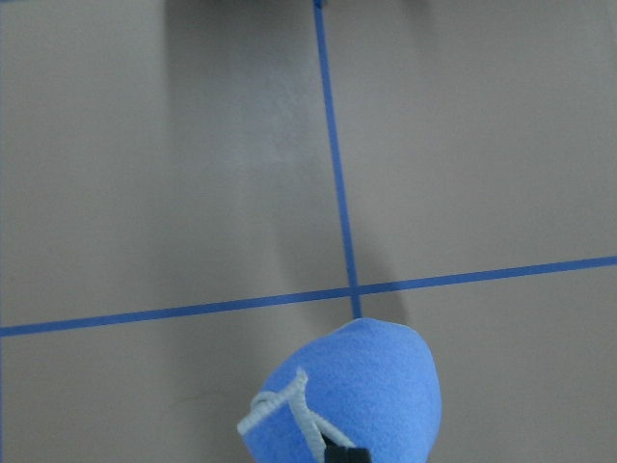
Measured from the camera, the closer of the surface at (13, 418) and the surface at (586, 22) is the surface at (13, 418).
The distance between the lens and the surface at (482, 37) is 21.7 in.
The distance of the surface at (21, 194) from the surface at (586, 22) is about 28.1 in.
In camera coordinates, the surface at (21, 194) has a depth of 20.2 in.
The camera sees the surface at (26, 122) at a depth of 20.8 in.
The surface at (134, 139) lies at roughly 20.7 in from the camera.
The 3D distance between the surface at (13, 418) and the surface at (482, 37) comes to 27.3 in.
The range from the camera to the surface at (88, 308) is 19.4 in.
